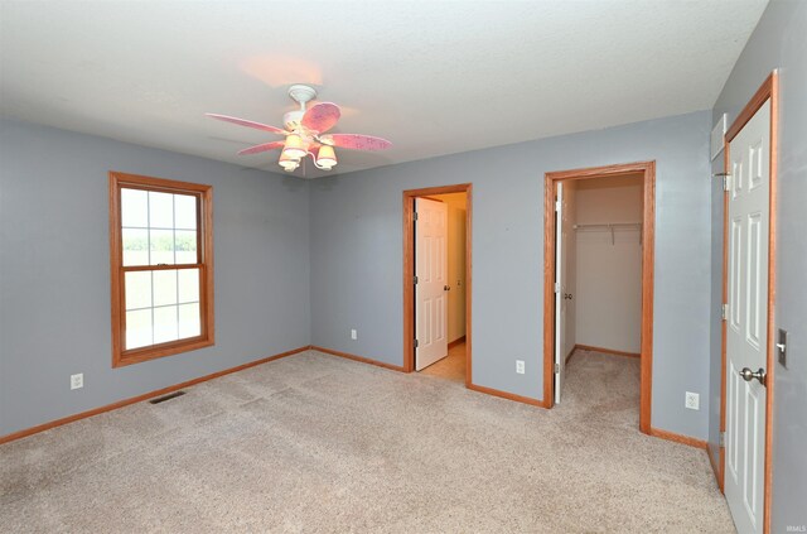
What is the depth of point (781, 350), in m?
1.347
